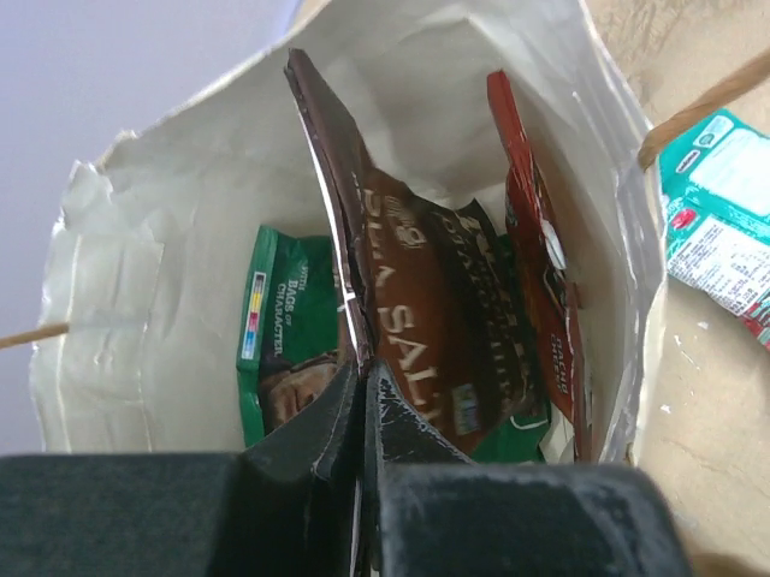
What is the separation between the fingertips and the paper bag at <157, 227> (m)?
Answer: approx. 0.143 meters
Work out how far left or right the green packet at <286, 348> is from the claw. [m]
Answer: left by 0.060 meters
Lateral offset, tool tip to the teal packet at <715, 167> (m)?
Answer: right by 0.255 meters
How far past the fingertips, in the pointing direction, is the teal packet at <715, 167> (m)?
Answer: approx. 0.222 meters
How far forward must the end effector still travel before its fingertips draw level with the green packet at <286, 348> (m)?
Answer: approx. 0.102 meters
